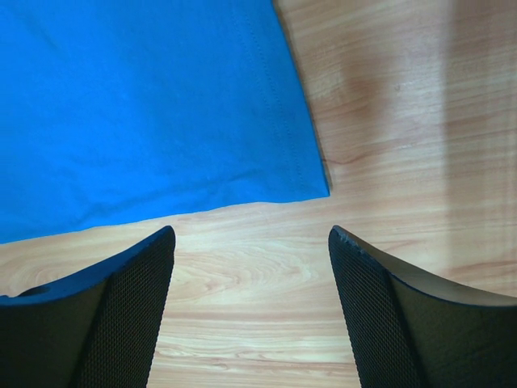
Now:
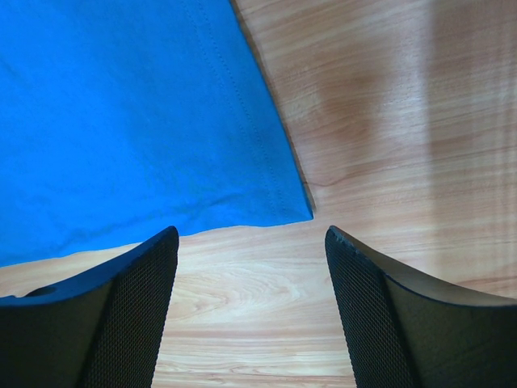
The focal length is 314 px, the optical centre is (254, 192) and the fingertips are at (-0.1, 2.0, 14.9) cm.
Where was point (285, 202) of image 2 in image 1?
[304, 178]
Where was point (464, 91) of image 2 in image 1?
[481, 72]
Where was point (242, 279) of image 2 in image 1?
[255, 258]
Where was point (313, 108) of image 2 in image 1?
[336, 86]
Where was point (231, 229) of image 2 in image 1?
[249, 206]
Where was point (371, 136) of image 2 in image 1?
[390, 115]
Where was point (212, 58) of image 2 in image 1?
[244, 35]
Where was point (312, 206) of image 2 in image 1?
[329, 183]
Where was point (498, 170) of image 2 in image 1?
[510, 151]
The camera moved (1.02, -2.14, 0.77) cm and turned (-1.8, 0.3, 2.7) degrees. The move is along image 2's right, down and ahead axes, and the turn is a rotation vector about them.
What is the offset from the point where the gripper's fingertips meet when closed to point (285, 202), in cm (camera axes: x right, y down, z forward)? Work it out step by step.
In image 1: (304, 178)
Lens distortion: small
Corrected for the turn = (304, 178) rotated by (1.8, -0.3, -2.7) degrees = (301, 166)
Parallax in y = 166 - 202 = -36 px
Pixels from centre = 166 - 192 = -26 px
Depth = (focal length * move down - pixels from centre * move ahead) / parallax = (314 * (-2.14) - (-26) * 0.77) / (-36) = (-671.96 - (-20.02)) / (-36) = -651.94 / (-36) = 18.1 cm
Right of the camera = (x - centre x) * depth / focal length = (285 - 254) * 18.1 / 314 = 1.8 cm
Down from the camera = (y - centre y) * depth / focal length = (202 - 192) * 18.1 / 314 = 0.6 cm
From the fingertips = (right, down, depth) - fingertips = (1.8, 0.6, 18.1) - (-0.1, 2.0, 14.9) = (1.9, -1.4, 3.2) cm
Would the fingertips close on that exact spot? no
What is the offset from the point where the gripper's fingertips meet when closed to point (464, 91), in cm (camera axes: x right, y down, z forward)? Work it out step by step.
In image 1: (481, 72)
Lens distortion: small
Corrected for the turn = (481, 72) rotated by (1.8, -0.3, -2.7) degrees = (475, 50)
Parallax in y = 50 - 91 = -41 px
Pixels from centre = 50 - 192 = -142 px
Depth = (focal length * move down - pixels from centre * move ahead) / parallax = (314 * (-2.14) - (-142) * 0.77) / (-41) = (-671.96 - (-109.34)) / (-41) = -562.62 / (-41) = 13.7 cm
Right of the camera: about 9.3 cm
Down from the camera: about -4.5 cm
From the fingertips = (right, down, depth) - fingertips = (9.3, -4.5, 13.7) - (-0.1, 2.0, 14.9) = (9.4, -6.5, -1.2) cm
Would the fingertips close on that exact spot? no
